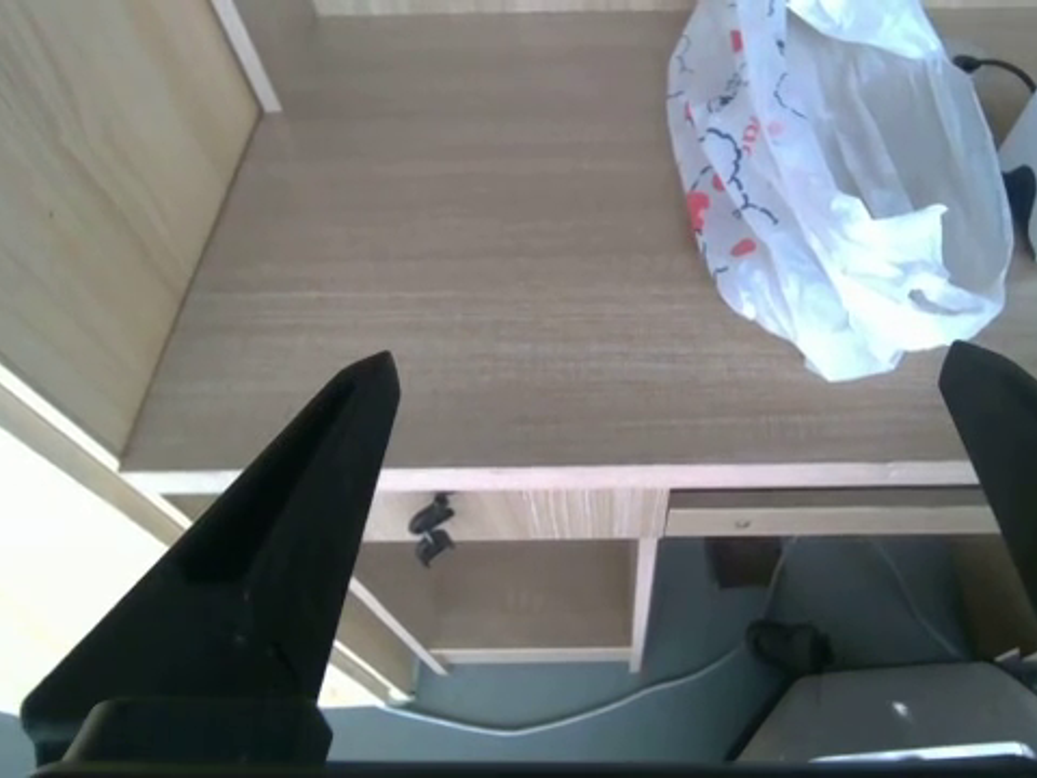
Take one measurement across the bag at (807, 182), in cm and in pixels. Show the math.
Actual span ≈ 21.5 cm
Endpoints: (690, 210), (991, 139)
Span in pixels = √((991 − 690)² + (210 − 139)²) = 309 px
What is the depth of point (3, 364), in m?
0.33
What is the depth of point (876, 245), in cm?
33.9
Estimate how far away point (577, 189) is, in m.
0.53
